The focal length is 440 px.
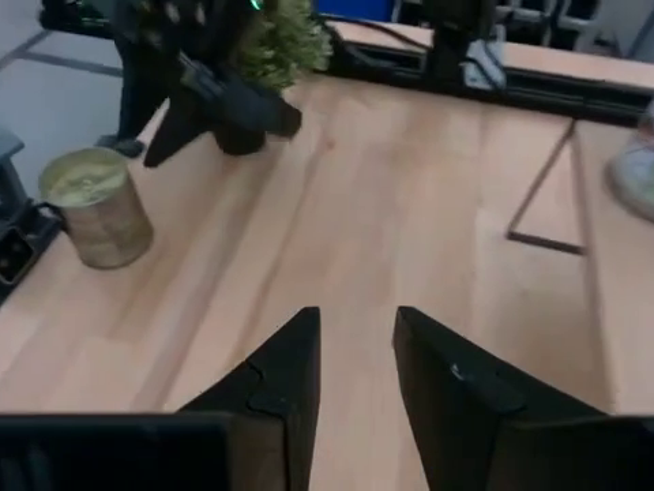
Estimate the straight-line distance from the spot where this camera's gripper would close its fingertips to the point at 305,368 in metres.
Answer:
0.038

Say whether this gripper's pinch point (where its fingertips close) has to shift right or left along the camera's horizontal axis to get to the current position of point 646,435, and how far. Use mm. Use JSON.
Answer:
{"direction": "right", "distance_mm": 19}

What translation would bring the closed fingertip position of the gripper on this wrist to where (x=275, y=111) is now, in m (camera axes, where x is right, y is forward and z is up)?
(-0.037, 0.148, 0.098)

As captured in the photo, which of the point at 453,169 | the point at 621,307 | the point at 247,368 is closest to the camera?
the point at 247,368

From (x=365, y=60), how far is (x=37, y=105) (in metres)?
2.079

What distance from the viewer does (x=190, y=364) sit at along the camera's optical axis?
368 mm

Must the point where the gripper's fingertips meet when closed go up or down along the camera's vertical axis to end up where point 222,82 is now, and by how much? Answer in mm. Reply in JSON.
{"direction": "up", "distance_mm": 120}

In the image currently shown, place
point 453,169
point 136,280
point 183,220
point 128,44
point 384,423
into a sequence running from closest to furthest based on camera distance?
point 128,44 < point 384,423 < point 136,280 < point 183,220 < point 453,169

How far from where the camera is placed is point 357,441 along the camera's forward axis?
1.112 ft

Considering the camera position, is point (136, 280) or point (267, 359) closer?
point (267, 359)

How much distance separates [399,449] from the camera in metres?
0.337

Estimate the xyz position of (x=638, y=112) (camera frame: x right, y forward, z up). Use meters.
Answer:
(0.422, 0.609, 0.181)

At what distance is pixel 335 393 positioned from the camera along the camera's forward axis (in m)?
0.361

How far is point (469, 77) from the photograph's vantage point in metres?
0.621

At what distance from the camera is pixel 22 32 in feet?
8.231

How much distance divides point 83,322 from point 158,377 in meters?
0.092

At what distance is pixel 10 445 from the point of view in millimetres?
35

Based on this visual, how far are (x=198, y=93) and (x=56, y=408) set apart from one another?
0.269 metres

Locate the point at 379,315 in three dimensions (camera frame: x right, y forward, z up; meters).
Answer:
(0.048, 0.409, -0.065)

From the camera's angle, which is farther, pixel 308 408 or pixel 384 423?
pixel 384 423

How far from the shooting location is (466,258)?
1.501 ft

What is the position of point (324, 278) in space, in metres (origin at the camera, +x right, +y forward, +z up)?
(-0.003, 0.432, -0.033)

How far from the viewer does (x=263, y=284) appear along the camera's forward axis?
16.66 inches

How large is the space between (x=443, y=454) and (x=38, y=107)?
8.303 feet

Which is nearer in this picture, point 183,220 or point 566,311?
point 566,311

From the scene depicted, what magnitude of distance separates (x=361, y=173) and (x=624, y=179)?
0.281 meters

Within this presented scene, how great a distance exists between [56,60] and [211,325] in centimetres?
263.3
